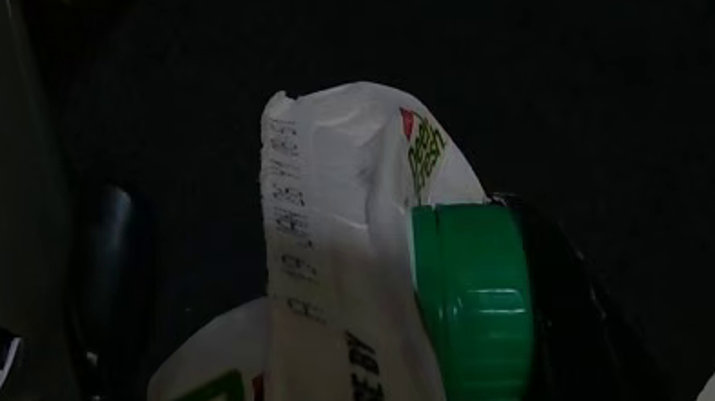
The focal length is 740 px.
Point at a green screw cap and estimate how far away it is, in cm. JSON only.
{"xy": [469, 314], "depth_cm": 6.8}
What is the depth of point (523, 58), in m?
0.565
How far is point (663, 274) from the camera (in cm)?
54.6
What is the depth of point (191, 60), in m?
0.526
